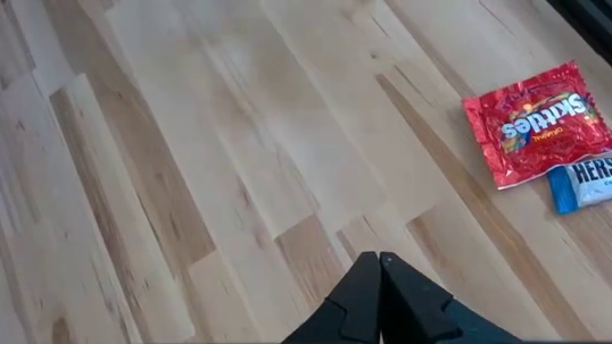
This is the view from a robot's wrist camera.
Before I pick it up, is the red candy wider than 0.19 m? Write 1 for yes and 0 for no. 0
Can you tell how far the red candy is from the camera, in metres? Round it. Just the number. 0.25
